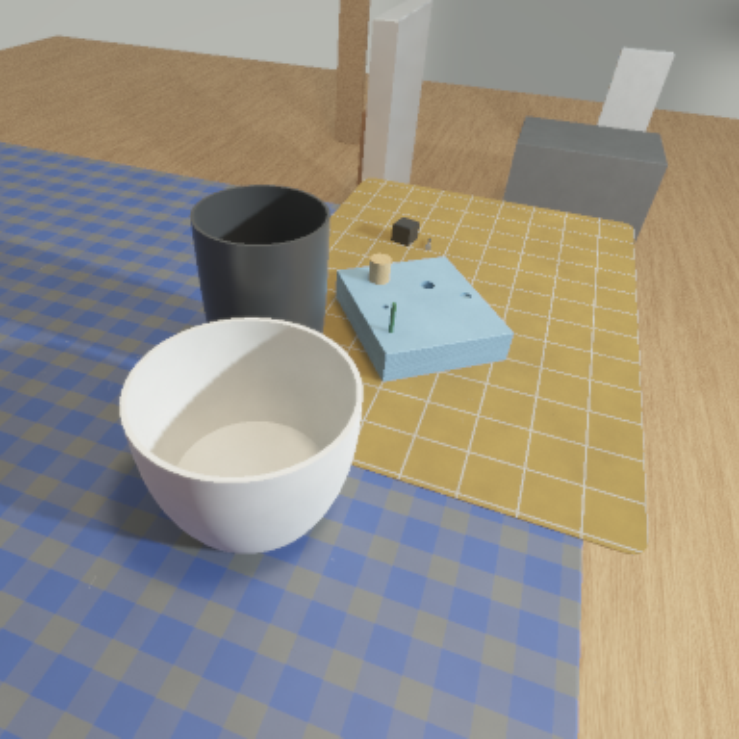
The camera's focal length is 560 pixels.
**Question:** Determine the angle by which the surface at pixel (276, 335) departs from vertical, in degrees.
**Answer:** approx. 1°

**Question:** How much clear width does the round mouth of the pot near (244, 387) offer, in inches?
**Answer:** approx. 5.3 inches

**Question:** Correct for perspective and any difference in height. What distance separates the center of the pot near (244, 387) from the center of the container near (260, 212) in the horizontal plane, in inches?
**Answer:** approx. 5.4 inches

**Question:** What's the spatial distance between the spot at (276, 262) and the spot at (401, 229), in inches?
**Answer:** approx. 12.2 inches

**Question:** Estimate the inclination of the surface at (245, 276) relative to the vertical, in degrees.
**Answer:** approx. 0°

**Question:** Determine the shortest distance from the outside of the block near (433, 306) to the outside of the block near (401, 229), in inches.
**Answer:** approx. 3.1 inches

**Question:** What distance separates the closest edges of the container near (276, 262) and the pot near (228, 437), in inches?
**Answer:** approx. 0.7 inches

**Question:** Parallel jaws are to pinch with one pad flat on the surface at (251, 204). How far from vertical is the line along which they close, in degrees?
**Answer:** approx. 90°

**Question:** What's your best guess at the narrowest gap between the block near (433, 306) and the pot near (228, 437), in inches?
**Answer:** approx. 3.2 inches

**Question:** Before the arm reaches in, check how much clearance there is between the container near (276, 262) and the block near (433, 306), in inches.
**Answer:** approx. 1.6 inches

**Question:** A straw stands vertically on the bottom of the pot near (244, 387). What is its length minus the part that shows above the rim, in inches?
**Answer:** approx. 3.3 inches

